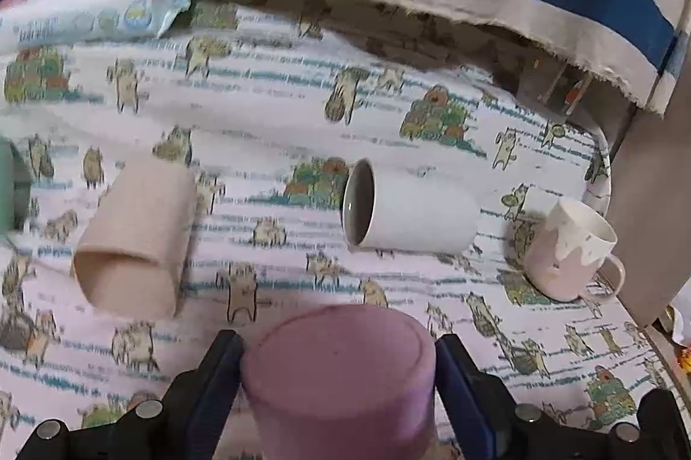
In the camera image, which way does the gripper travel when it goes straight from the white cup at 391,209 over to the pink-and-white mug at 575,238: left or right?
Right.

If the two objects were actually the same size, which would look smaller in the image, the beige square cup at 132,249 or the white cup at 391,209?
The white cup.

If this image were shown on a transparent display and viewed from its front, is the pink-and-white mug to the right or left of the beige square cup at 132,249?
Right.

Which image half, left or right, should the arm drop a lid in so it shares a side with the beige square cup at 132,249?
Left.

